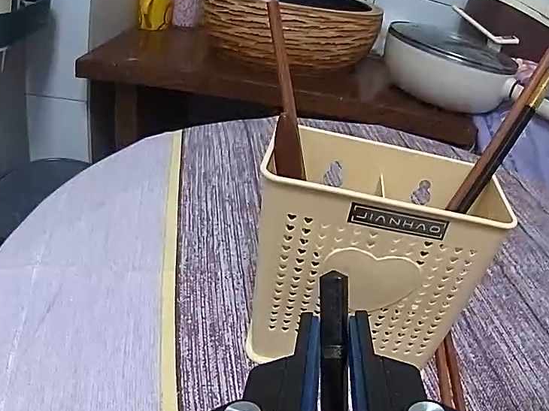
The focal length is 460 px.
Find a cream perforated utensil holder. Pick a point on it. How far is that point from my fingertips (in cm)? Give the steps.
Where the fingertips would meet: at (335, 326), depth ≈ 13.1 cm
Cream perforated utensil holder: at (364, 217), depth ≈ 24.0 cm
Forward = object depth - fingertip depth = 24.0 - 13.1 = 10.9 cm
Right of the fingertips ≈ 1.5 cm
Down from the fingertips ≈ -2.9 cm
Total distance = sqrt(forward^2 + right^2 + down^2) = sqrt(10.9^2 + 1.5^2 + (-2.9)^2) = 11.4 cm
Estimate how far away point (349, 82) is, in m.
0.897
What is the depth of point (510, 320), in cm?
40.4
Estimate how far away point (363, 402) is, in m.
0.084
